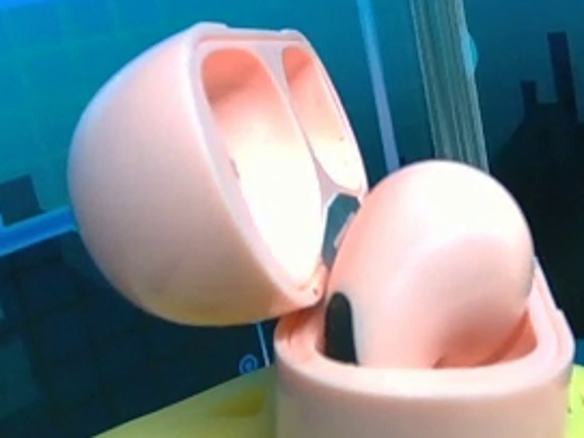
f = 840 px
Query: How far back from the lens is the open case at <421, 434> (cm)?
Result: I'd say 5.0 cm.
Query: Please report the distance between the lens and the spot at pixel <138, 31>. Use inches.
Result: Around 24.8 in.
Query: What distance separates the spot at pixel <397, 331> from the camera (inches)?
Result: About 2.3 in from the camera.
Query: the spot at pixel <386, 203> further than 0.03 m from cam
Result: Yes
